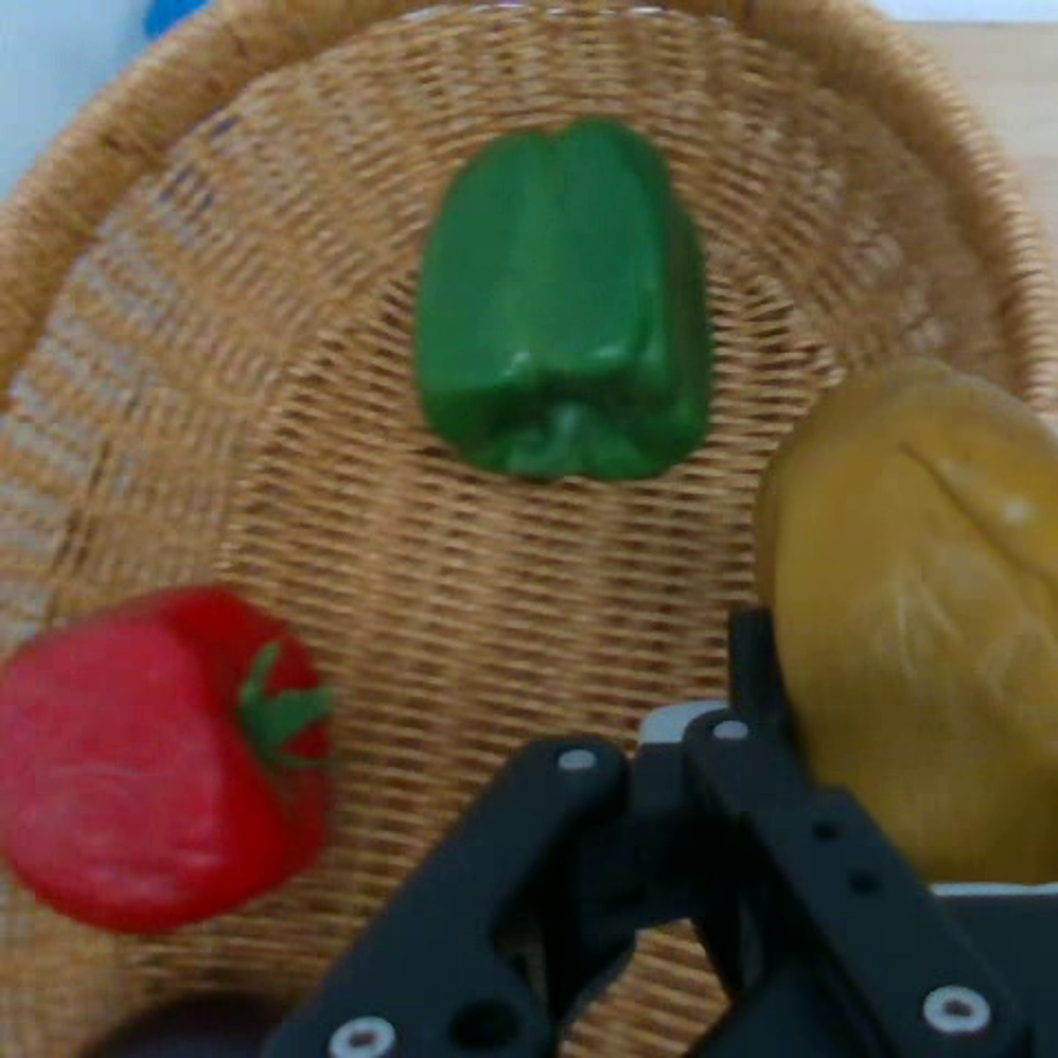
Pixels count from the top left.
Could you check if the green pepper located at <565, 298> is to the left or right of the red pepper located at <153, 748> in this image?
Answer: Right.
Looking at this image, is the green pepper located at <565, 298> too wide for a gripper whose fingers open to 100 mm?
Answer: No.
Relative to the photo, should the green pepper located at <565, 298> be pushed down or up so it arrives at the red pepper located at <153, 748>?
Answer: Down.
